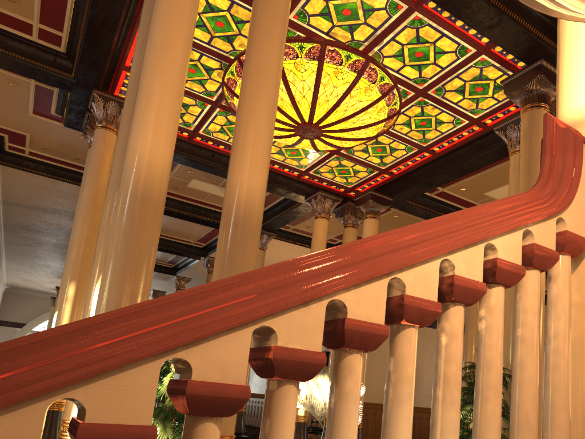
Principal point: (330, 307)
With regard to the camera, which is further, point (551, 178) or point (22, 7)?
point (22, 7)

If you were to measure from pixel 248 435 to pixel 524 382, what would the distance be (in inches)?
595

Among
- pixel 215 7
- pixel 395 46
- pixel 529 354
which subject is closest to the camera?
pixel 529 354

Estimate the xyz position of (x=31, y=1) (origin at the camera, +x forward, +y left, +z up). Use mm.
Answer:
(6718, 4123, 4145)

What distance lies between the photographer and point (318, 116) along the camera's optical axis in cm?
784

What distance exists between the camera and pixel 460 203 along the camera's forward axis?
12020 mm

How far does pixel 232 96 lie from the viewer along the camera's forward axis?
8079 mm

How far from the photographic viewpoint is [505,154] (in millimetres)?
8993

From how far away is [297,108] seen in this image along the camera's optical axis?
303 inches

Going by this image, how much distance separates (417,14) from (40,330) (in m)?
31.2

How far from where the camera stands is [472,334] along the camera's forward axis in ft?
40.9

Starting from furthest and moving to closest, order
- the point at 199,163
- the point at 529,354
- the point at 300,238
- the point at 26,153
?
the point at 300,238 > the point at 26,153 > the point at 199,163 > the point at 529,354

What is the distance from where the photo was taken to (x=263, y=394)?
20.4 meters

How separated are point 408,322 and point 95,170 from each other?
8444 mm

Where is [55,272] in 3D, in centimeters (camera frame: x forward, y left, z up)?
(2450, 1364, 173)

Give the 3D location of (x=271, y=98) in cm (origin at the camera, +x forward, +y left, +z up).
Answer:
(439, 56, 185)

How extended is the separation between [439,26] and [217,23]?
299 centimetres

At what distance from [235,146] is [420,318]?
374 centimetres

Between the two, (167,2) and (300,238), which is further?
(300,238)

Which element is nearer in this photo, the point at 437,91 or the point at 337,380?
the point at 337,380

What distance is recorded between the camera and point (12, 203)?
15.1m

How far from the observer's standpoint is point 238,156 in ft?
13.9

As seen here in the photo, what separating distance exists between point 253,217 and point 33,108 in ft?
25.8
